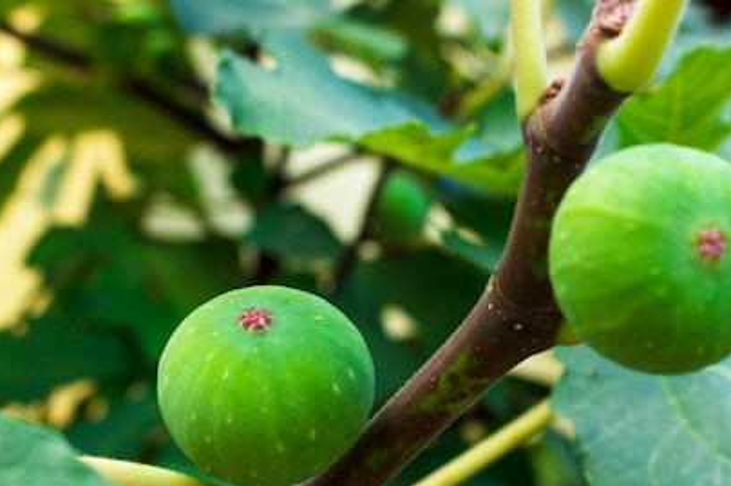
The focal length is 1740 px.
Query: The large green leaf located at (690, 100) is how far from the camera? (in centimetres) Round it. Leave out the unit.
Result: 38
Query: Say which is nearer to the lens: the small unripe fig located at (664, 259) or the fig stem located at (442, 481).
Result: small unripe fig
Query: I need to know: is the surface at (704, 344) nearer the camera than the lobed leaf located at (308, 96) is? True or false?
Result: True
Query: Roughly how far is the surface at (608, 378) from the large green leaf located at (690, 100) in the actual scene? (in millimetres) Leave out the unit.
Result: 82
